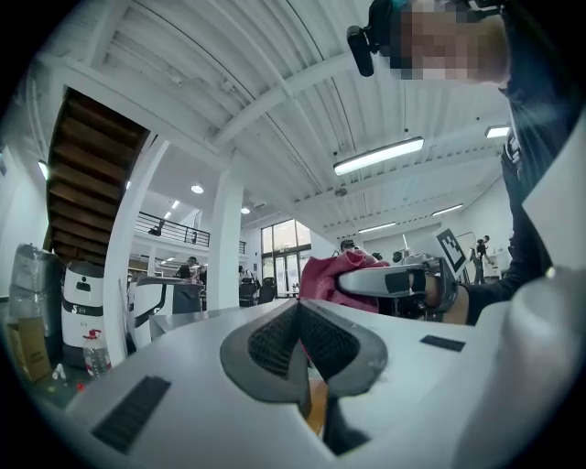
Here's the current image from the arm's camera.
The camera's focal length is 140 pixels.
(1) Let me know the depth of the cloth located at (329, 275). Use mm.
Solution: About 141 mm.
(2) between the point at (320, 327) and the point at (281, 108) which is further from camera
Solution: The point at (281, 108).
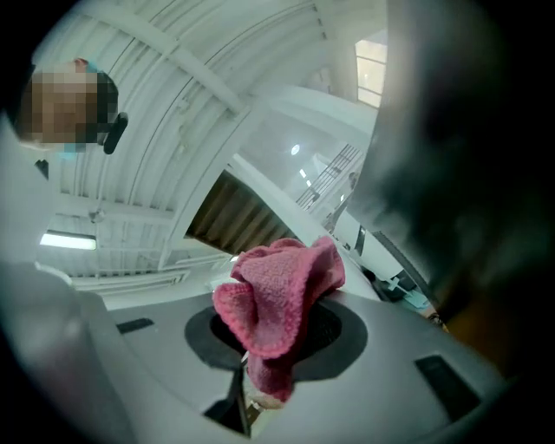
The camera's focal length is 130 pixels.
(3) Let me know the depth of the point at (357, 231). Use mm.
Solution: About 1119 mm.
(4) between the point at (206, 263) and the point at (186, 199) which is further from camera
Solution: The point at (206, 263).
